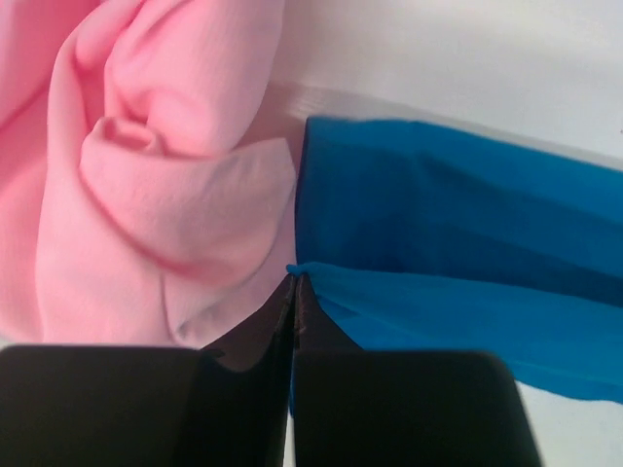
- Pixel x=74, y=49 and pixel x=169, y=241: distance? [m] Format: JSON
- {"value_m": 0.071}
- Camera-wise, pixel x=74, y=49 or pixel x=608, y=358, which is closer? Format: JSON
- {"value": "pixel x=74, y=49"}
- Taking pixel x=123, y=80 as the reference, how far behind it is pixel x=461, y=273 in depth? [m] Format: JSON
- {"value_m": 0.123}
